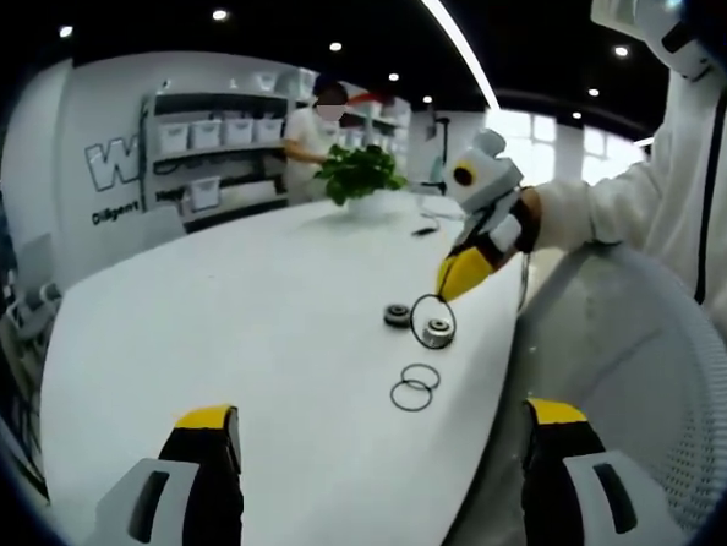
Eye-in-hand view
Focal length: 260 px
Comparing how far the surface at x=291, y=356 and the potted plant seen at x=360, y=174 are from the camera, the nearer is the surface at x=291, y=356.
